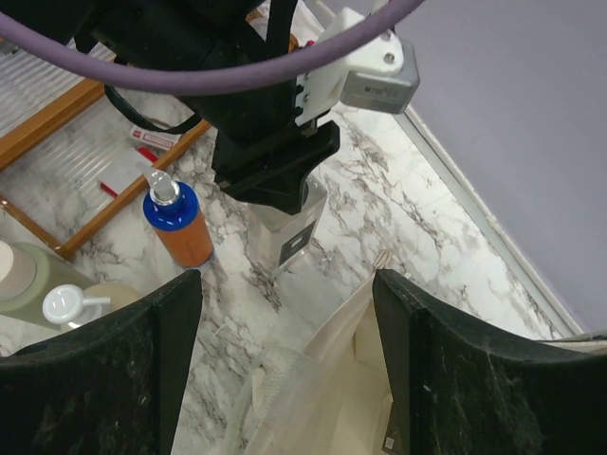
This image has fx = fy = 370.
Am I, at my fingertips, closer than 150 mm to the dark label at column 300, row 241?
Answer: no
